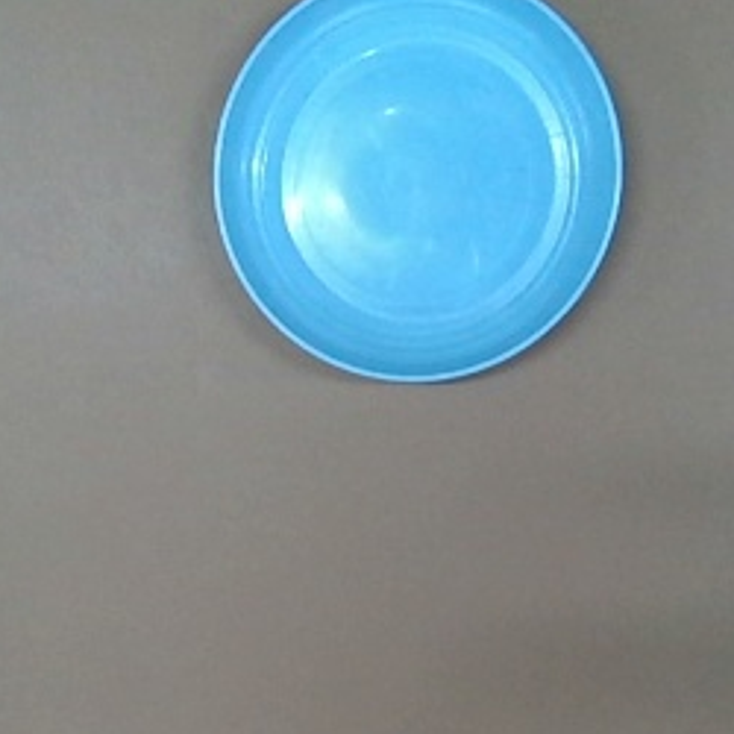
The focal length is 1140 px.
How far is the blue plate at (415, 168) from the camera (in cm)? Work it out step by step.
Physical span ≈ 20.2 cm
Edges: (212, 173), (623, 173)
Apparent span = 623 − 212 = 411 px
Distance from the camera = focal length × physical span / apparent span = 1140 × 20.2 / 411 = 56.0 cm
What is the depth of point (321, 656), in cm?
62.6
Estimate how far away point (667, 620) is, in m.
0.611
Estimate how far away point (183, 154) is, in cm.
58.3
